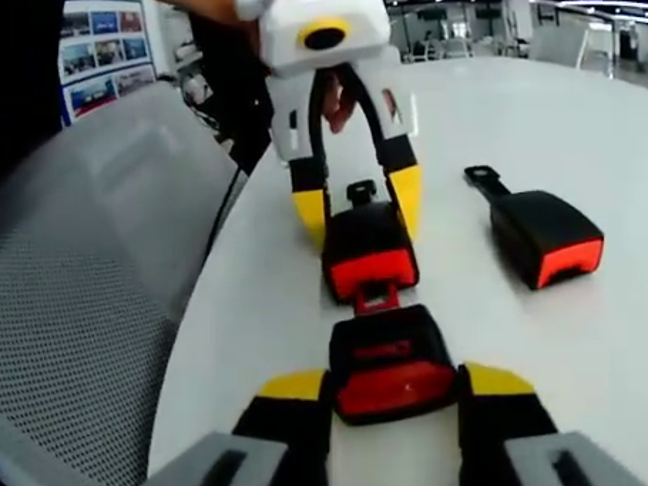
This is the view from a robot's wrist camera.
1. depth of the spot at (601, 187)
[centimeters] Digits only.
17.9
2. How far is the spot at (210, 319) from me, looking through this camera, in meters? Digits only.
0.193
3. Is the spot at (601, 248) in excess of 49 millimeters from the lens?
Yes
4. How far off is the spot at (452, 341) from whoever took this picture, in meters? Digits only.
0.130
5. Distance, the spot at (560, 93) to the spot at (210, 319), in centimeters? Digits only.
76.1
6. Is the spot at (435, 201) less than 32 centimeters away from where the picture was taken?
Yes
